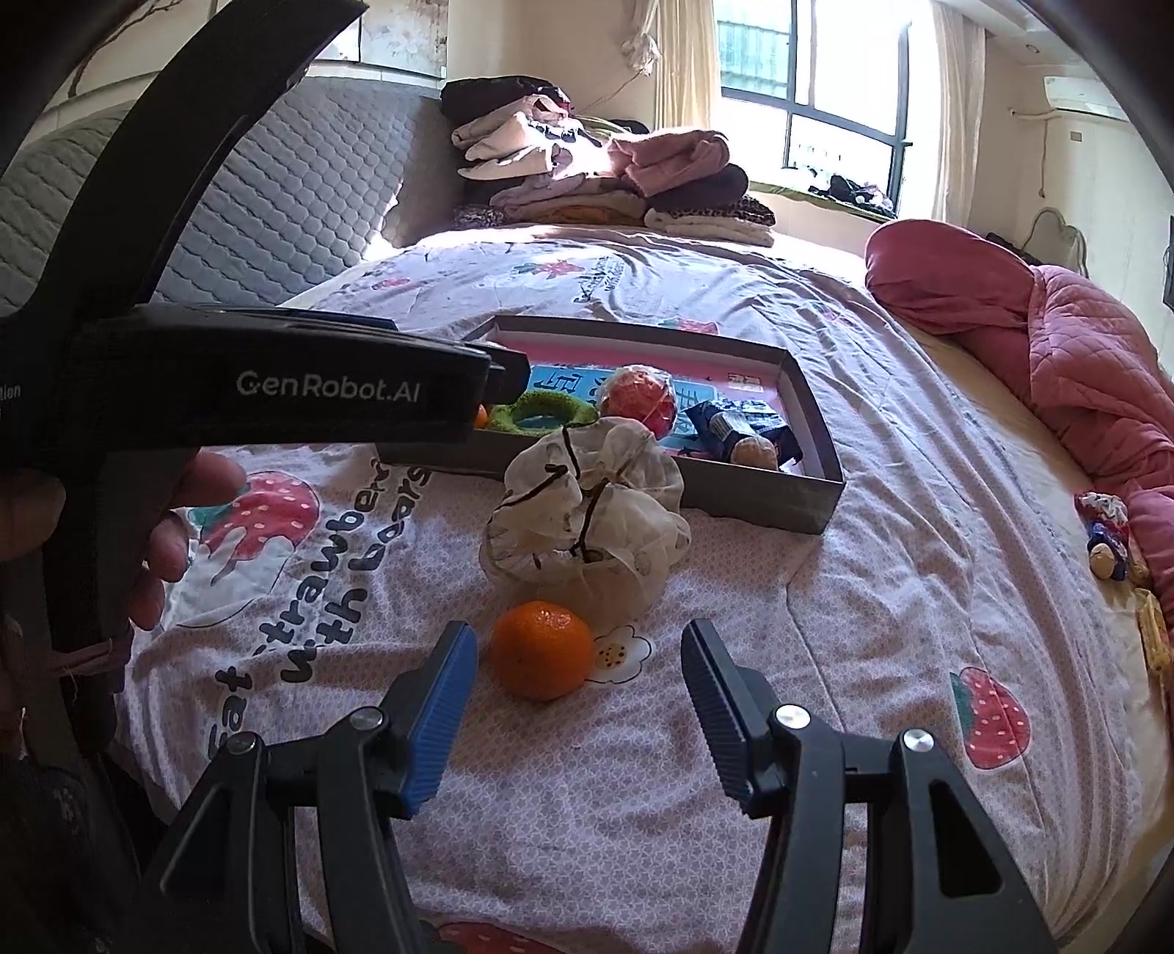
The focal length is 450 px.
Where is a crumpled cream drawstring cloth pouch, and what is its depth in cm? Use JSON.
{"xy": [588, 514], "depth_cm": 17.7}
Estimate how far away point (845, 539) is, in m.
0.238
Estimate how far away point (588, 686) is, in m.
0.176
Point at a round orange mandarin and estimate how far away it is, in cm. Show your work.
Position in the image: (542, 651)
Endpoints: (489, 661), (594, 640)
Apparent span = sqrt((594 - 489)^2 + (661 - 640)^2) = 107 px
True span ≈ 4.2 cm
Distance = focal length * true span / apparent span = 450 * 4.2 / 107 = 17.7 cm
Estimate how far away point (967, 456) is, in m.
0.311
